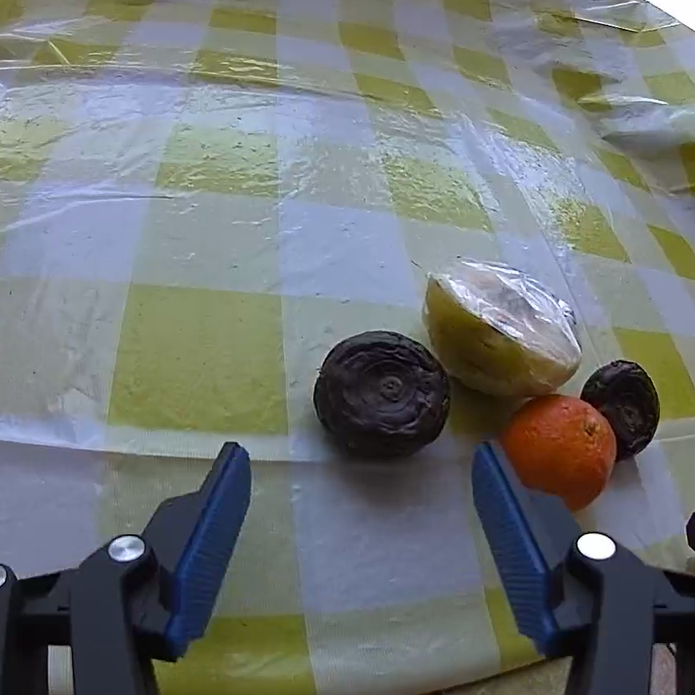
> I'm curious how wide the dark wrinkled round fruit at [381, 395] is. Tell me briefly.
About 0.040 m, judging by the image.
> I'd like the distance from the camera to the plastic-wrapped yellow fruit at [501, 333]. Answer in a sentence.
I'd say 0.150 m.
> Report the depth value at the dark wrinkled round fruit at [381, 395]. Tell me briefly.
Maybe 0.142 m.
